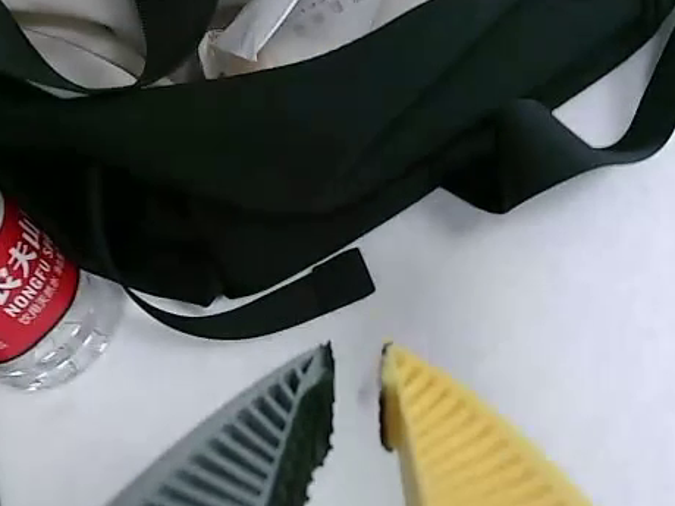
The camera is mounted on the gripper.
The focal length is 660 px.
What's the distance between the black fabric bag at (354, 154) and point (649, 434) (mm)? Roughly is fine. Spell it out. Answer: One hundred forty-three millimetres.
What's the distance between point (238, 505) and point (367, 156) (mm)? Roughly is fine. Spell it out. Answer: One hundred eighty-one millimetres.
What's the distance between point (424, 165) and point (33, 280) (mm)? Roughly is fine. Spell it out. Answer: One hundred seventy millimetres.
